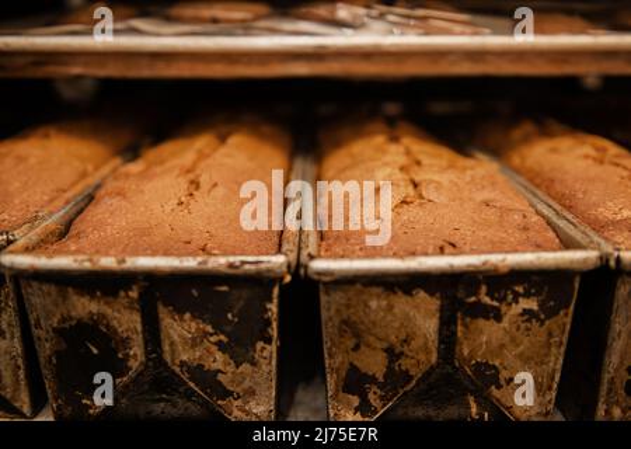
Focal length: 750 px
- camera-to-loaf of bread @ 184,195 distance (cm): 35.3
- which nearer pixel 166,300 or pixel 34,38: pixel 166,300
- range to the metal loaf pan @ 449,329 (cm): 30.8
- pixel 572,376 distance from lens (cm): 33.9
